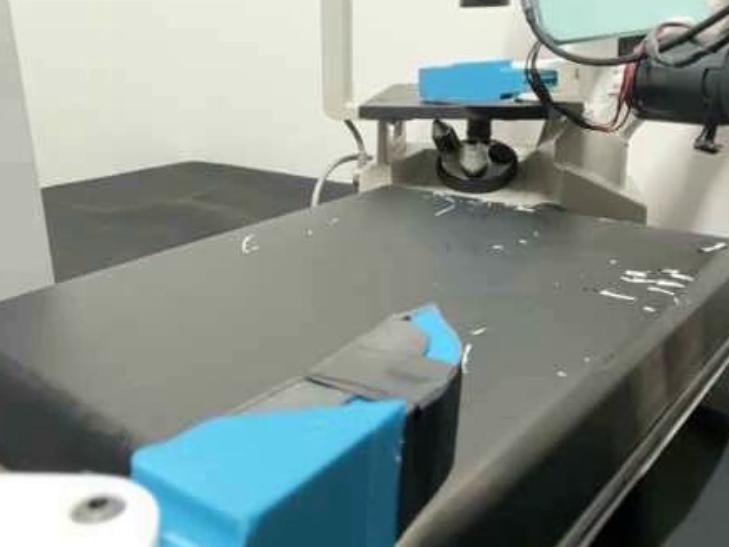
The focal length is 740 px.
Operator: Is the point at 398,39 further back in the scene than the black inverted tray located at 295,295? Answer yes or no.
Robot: yes
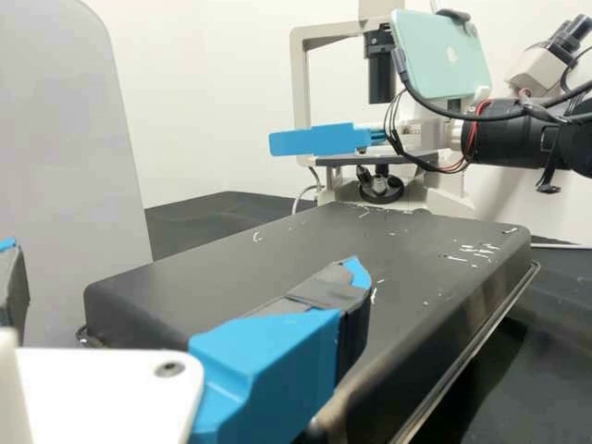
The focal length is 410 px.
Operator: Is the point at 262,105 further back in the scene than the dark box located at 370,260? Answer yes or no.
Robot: yes
